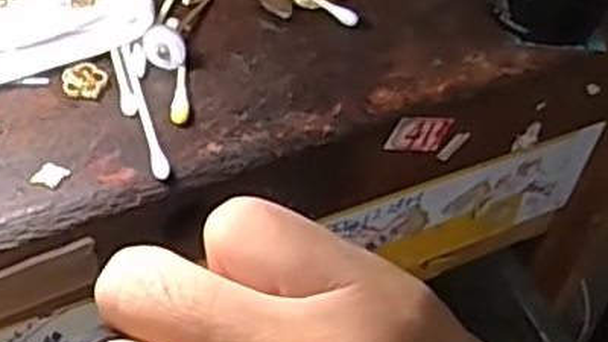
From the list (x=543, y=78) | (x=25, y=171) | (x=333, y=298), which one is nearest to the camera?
(x=333, y=298)

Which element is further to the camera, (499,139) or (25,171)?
(499,139)

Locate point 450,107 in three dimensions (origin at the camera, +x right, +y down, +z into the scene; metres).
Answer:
(0.049, -0.022, 0.302)

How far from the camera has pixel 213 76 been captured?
29.3cm

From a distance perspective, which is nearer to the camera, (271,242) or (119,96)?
(271,242)

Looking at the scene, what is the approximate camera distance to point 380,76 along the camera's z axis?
30.0 centimetres

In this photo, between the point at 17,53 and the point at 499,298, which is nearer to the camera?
the point at 17,53

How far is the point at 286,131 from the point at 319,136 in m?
0.011

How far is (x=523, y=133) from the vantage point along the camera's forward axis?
0.336m

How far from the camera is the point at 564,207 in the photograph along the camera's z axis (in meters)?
0.443

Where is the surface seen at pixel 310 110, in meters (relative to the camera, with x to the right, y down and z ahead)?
(0.002, -0.020, 0.285)

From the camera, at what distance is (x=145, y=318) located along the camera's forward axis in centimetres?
16.9

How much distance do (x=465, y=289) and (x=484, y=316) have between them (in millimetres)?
18

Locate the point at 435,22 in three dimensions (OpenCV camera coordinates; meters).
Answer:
(0.047, -0.054, 0.325)

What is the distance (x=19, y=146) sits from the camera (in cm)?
26.1

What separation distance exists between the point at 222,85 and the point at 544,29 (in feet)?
0.396

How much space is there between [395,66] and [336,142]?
41 mm

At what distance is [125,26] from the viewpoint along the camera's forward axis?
29.4cm

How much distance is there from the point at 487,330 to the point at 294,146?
0.260 m

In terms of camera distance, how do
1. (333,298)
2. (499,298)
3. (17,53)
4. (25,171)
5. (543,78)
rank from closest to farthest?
1. (333,298)
2. (25,171)
3. (17,53)
4. (543,78)
5. (499,298)

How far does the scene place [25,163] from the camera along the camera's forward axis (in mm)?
257

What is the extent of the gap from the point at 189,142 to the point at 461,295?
0.281 m

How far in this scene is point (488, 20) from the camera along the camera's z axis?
32.8cm
